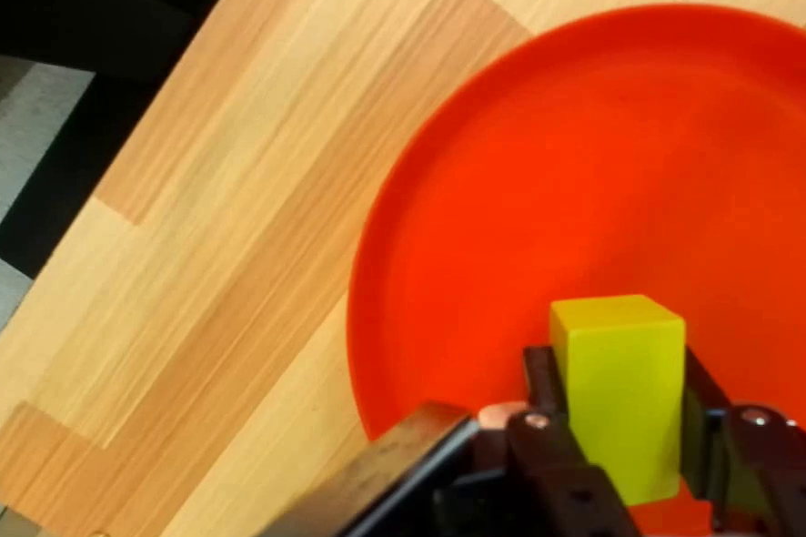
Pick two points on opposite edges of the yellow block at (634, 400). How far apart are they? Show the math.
Real span ≈ 2.6 cm
Endpoints: (567, 400), (680, 400)
Apparent span = 680 - 567 = 113 px
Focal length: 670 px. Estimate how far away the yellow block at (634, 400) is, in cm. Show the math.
Depth = focal length × real span / apparent span = 670 × 2.6 / 113 = 15.4 cm
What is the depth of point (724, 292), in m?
0.215
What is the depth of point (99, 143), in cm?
69.9
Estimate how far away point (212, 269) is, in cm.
20.8
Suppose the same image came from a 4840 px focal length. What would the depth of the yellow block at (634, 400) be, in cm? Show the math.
Depth = focal length × real span / apparent span = 4840 × 2.6 / 113 = 111.4 cm
